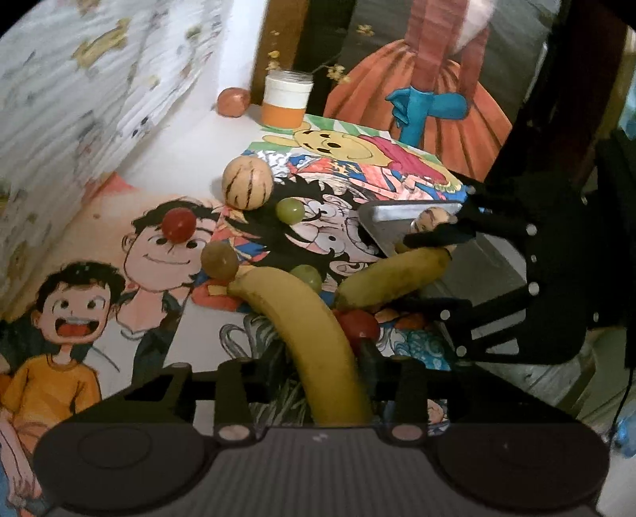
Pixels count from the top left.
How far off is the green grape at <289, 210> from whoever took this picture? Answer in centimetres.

About 26.5 cm.

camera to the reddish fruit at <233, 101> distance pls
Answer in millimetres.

Roughly 457 mm from the viewpoint.

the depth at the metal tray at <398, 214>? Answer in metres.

Somewhere near 0.332 m.

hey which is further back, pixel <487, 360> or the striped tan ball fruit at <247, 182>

Looks like the striped tan ball fruit at <247, 182>.

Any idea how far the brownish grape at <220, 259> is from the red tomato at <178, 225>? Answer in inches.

~2.2 in

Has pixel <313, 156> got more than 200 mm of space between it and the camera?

Yes

